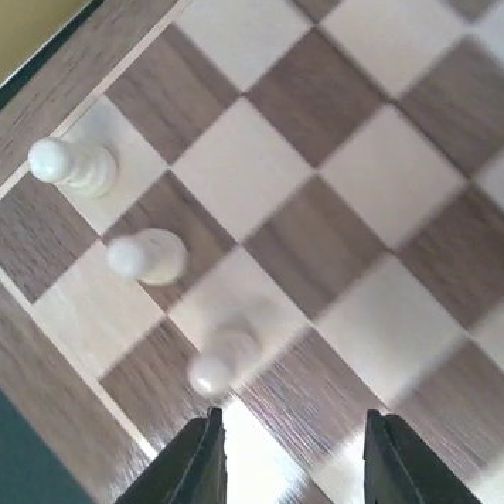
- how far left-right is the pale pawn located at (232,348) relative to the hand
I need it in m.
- 0.017 meters left
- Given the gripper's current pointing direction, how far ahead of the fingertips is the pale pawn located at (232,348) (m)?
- about 0.058 meters
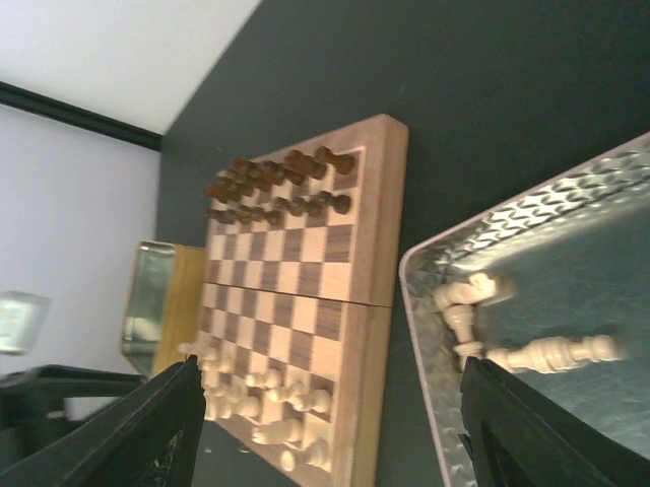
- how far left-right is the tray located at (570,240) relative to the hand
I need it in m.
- 0.125 meters right
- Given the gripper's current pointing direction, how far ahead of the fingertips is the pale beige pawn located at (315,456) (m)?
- about 0.114 meters
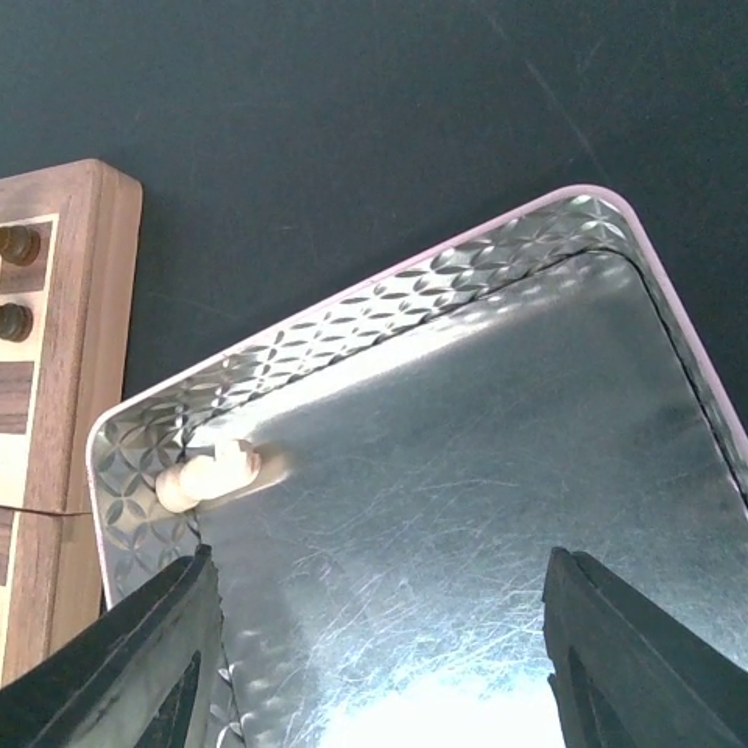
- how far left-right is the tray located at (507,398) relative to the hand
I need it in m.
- 0.038 meters right
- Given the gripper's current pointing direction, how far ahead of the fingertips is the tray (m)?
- about 0.091 meters
